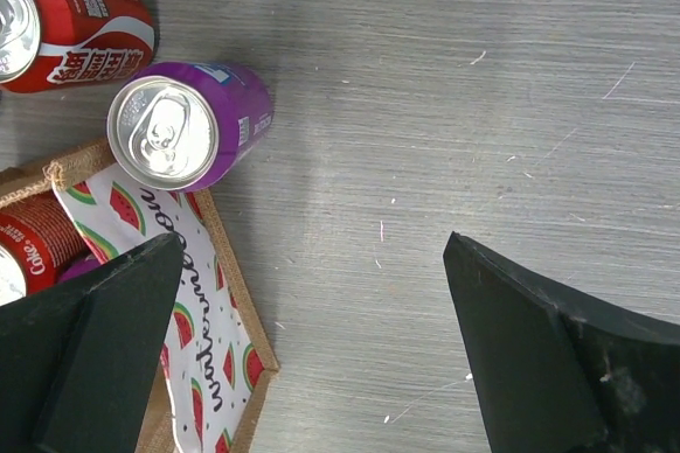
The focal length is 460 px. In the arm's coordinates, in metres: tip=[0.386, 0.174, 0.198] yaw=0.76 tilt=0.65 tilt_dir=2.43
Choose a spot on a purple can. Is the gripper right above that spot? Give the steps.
Purple can: at (182, 120)
Spot straight below the gripper: (335, 157)
Gap right in the picture ≈ -0.065 m
Gap up in the picture ≈ 0.034 m
Picture right, in the arm's axes = (cos(yaw), sin(yaw)) = (cos(0.76), sin(0.76)) = (0.725, 0.689)
Picture up, in the arm's axes = (-sin(yaw), cos(yaw)) = (-0.689, 0.725)
Move = gap right * picture right + gap up * picture up = -0.065 * (0.725, 0.689) + 0.034 * (-0.689, 0.725) = (-0.071, -0.020) m
Target = tip + move = (0.386, 0.174) + (-0.071, -0.020) = (0.315, 0.154) m
Length of the move = sqrt((-0.071)^2 + (-0.020)^2) = 0.074 m
Lined up (within 0.02 m)? 0.074 >= 0.02, so no
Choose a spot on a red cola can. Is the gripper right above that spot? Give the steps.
Red cola can: at (37, 26)
Spot straight below the gripper: (335, 157)
Gap right in the picture ≈ -0.130 m
Gap up in the picture ≈ 0.077 m
Picture right, in the arm's axes = (cos(yaw), sin(yaw)) = (cos(0.76), sin(0.76)) = (0.725, 0.689)
Picture up, in the arm's axes = (-sin(yaw), cos(yaw)) = (-0.689, 0.725)
Move = gap right * picture right + gap up * picture up = -0.130 * (0.725, 0.689) + 0.077 * (-0.689, 0.725) = (-0.147, -0.034) m
Target = tip + move = (0.386, 0.174) + (-0.147, -0.034) = (0.239, 0.140) m
Length of the move = sqrt((-0.147)^2 + (-0.034)^2) = 0.151 m
Lined up (within 0.02 m)? 0.151 >= 0.02, so no
